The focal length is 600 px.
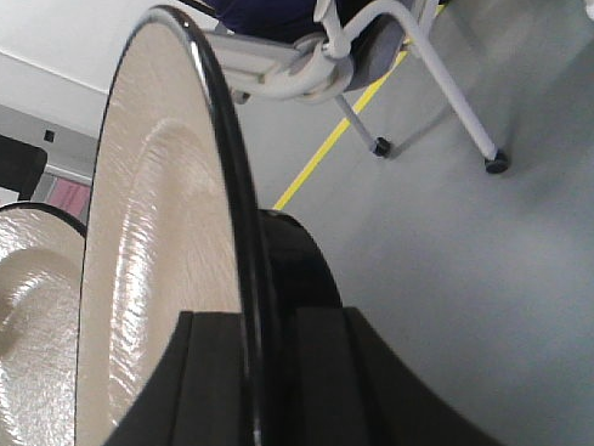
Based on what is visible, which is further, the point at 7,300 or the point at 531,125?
the point at 531,125

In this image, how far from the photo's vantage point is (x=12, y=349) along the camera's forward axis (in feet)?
1.273

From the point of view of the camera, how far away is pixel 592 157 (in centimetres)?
127.9

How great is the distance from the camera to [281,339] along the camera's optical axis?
9.6cm

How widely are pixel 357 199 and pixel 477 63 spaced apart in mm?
566

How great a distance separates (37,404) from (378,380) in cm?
34.3

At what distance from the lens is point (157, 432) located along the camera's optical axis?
81mm

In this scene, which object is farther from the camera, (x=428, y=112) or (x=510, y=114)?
(x=428, y=112)

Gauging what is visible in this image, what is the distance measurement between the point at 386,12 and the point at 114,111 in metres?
1.099

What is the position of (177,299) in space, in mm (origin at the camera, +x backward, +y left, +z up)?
(-215, 42, -27)

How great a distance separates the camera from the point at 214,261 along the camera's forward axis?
0.620 ft

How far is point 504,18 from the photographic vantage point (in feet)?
5.414

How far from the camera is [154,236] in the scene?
0.229 m

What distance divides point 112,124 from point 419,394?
0.602 ft

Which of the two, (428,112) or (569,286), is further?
(428,112)

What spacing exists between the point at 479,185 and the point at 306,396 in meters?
1.503

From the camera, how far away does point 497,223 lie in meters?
1.428

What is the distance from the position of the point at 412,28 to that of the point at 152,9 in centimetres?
116.4

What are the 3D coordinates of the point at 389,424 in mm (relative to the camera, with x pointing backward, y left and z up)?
(-81, -12, -26)

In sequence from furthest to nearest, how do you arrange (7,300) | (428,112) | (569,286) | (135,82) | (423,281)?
(428,112) → (423,281) → (569,286) → (7,300) → (135,82)

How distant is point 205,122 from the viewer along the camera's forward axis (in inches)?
6.89

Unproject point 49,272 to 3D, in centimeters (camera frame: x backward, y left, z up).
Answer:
(-36.3, 15.1, -3.1)

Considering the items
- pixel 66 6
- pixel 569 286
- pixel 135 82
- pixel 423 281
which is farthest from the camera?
pixel 66 6
